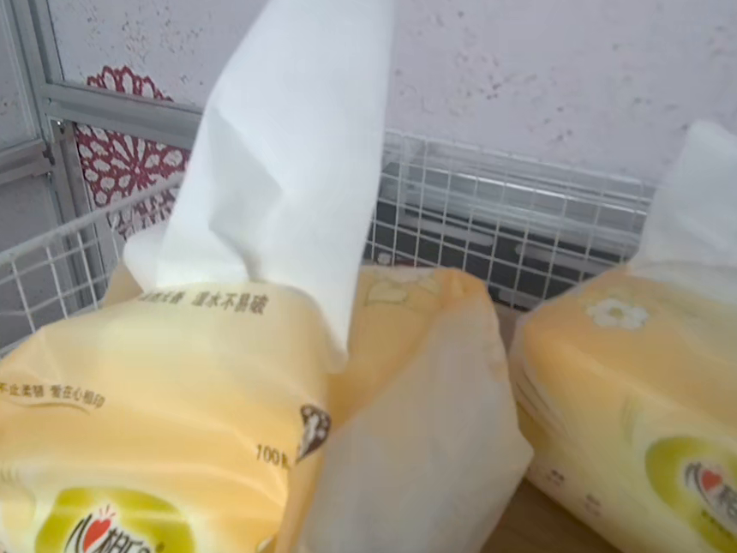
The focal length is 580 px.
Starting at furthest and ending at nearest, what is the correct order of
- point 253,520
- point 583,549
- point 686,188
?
1. point 686,188
2. point 583,549
3. point 253,520

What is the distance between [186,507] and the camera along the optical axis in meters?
0.10

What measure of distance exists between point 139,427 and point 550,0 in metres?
0.36

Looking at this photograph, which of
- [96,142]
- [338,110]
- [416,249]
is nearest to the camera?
[338,110]

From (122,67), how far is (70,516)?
1.803 feet

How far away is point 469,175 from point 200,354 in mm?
345

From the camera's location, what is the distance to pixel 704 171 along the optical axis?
22.2 centimetres

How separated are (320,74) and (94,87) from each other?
0.56 metres

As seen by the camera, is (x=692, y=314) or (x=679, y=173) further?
(x=679, y=173)

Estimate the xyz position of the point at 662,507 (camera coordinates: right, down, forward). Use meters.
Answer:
(0.076, 0.058, 0.164)

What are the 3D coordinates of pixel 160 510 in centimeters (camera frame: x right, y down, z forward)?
(-4.2, 4.3, 10.7)

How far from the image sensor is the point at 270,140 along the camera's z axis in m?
0.13

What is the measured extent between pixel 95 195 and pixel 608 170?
56.2cm

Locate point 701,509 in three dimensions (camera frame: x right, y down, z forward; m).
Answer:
(0.082, 0.055, 0.157)

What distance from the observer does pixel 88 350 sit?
0.12m

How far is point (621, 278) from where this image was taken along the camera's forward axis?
20.3cm

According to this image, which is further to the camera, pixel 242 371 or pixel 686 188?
pixel 686 188

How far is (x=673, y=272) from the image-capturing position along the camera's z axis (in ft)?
0.66

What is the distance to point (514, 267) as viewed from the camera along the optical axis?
410 mm

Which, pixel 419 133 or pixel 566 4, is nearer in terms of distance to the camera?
pixel 566 4

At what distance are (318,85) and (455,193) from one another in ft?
1.01

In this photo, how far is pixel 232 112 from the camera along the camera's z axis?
13.5cm

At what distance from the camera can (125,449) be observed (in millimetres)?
113
